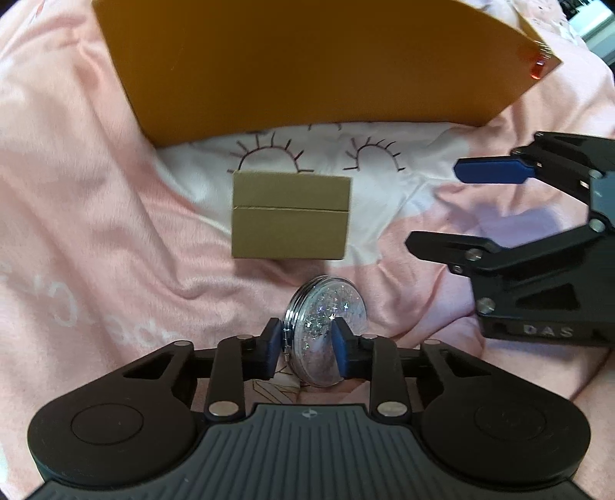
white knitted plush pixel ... not in the image
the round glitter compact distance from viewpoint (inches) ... 5.6
